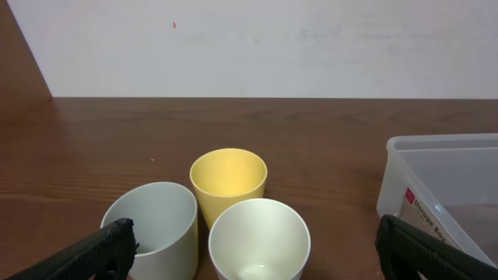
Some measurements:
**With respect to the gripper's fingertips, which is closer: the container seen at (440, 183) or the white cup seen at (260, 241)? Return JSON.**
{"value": "white cup"}

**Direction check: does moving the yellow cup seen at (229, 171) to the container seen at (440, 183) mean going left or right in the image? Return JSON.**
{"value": "right"}

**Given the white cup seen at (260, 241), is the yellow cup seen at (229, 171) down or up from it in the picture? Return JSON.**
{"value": "up"}

